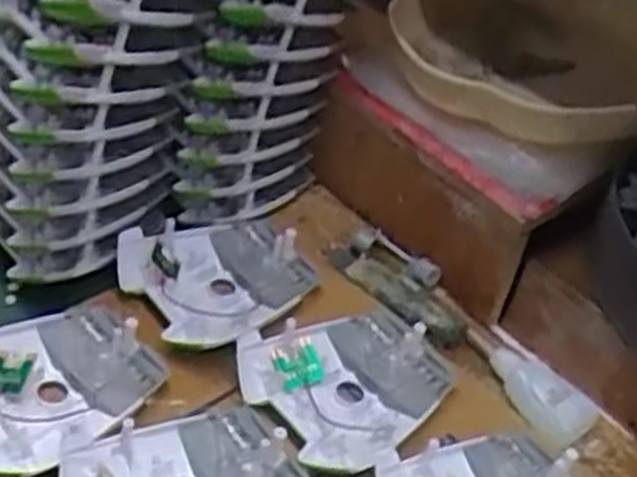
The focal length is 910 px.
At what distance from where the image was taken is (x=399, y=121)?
0.579 m

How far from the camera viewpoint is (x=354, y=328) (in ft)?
1.761

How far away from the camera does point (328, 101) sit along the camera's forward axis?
608 mm

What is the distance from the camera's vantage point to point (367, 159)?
60.0 centimetres

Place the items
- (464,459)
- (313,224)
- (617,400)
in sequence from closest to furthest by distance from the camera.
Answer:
(464,459) → (617,400) → (313,224)

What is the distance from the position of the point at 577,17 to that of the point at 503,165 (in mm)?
192

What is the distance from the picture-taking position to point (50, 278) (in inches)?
21.12

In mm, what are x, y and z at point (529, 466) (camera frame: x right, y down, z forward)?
(112, 121, 484)

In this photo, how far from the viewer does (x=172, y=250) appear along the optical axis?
0.552 meters

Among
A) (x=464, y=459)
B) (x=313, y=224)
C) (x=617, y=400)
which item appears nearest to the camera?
(x=464, y=459)

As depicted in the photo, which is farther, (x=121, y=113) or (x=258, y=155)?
(x=258, y=155)

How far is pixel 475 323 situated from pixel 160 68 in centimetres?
24.8

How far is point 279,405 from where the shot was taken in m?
0.489

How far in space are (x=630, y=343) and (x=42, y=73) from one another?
14.01 inches

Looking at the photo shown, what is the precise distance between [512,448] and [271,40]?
0.270m

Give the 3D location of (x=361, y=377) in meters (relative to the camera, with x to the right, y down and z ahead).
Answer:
(0.024, 0.079, 0.520)

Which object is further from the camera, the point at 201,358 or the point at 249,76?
the point at 249,76

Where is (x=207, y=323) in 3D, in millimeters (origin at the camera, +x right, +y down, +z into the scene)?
(-62, 48, 512)

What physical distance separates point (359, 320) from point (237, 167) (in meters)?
0.126

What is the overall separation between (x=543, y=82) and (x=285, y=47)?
0.627 feet

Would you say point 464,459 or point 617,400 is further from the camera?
point 617,400

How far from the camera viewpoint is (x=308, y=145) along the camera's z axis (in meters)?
0.624

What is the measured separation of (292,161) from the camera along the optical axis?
61.8 centimetres
